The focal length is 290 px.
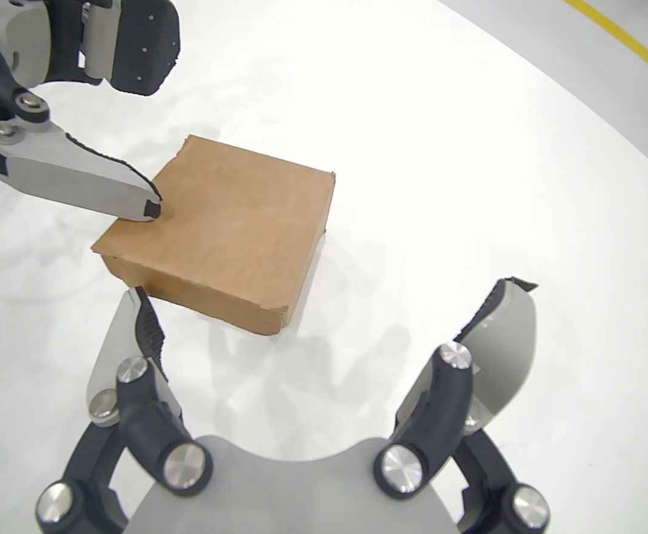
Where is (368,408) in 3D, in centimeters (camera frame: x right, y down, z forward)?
(2.9, 9.9, 20.1)

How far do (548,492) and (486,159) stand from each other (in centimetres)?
25.4

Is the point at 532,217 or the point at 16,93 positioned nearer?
the point at 16,93

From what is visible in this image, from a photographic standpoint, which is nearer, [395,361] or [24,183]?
[24,183]

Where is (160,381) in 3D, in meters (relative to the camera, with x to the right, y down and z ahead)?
(-0.048, 0.033, 0.079)

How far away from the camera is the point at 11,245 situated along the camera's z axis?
0.679ft

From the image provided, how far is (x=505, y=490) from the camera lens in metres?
0.067

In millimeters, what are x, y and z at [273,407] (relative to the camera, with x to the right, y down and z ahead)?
(-37, 99, 197)

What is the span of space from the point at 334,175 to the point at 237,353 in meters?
0.141

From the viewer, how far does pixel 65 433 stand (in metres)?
0.184

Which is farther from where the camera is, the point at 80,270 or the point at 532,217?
the point at 532,217

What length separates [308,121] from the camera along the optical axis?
0.240 meters

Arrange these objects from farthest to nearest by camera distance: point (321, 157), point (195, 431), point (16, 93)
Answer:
point (321, 157), point (195, 431), point (16, 93)

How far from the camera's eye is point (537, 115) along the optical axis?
25.3 cm

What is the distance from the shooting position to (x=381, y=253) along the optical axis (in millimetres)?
223

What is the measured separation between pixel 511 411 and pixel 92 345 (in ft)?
1.019

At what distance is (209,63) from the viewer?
0.811ft

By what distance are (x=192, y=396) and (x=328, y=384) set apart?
0.317 ft

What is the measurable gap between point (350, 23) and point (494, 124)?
0.160 metres

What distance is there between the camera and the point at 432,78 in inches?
10.03

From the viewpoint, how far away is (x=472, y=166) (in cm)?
24.0

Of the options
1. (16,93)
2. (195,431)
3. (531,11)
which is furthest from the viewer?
(531,11)

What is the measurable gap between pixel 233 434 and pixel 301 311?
0.317 feet
